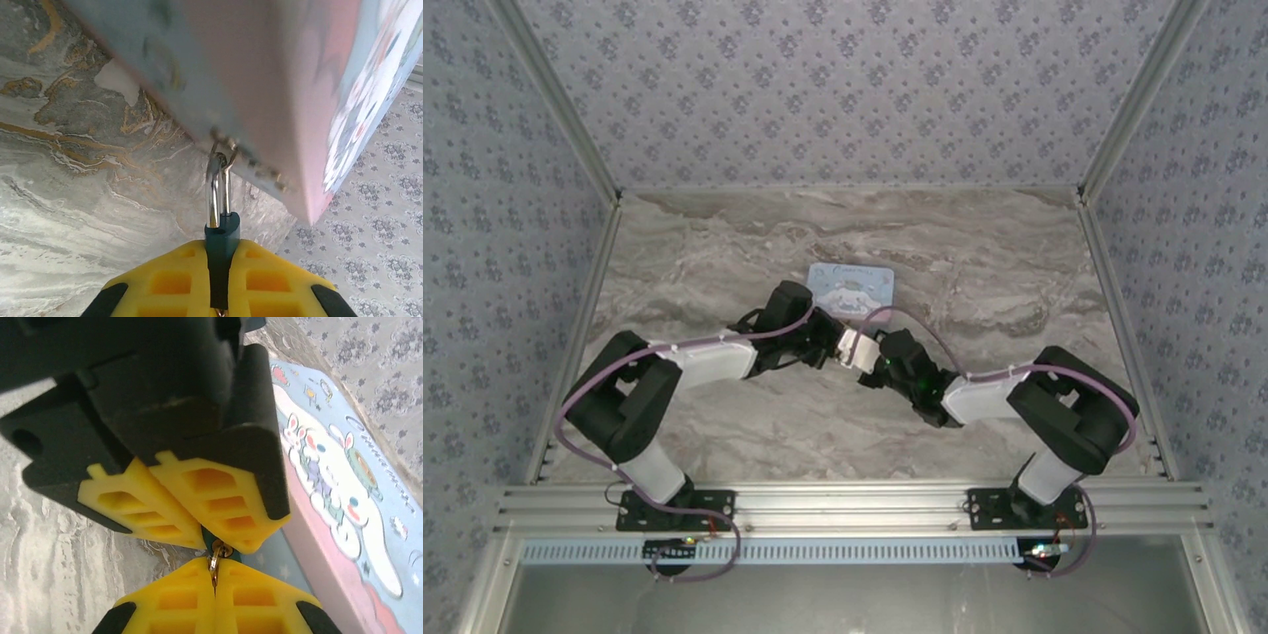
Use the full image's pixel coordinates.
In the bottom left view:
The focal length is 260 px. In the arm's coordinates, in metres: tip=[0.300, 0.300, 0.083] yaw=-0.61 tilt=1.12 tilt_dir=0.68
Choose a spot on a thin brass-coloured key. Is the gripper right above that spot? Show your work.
Thin brass-coloured key: pixel (214, 568)
Going straight down, the gripper lands at: (214, 573)
Error right in the picture ≈ -0.006 m
Error up in the picture ≈ -0.002 m
Picture right, in the arm's axes = (cos(yaw), sin(yaw)) = (cos(-0.61), sin(-0.61)) = (0.820, -0.573)
Picture up, in the arm's axes = (-sin(yaw), cos(yaw)) = (0.573, 0.820)
Move = error right * picture right + error up * picture up = -0.006 * (0.820, -0.573) + (-0.002) * (0.573, 0.820) = (-0.006, 0.002) m
Target = tip + move = (0.300, 0.300) + (-0.006, 0.002) = (0.294, 0.302) m
Length of the move = sqrt((-0.006)^2 + 0.002^2) = 0.006 m
Lined up (within 0.02 m)? 0.006 < 0.02, so yes
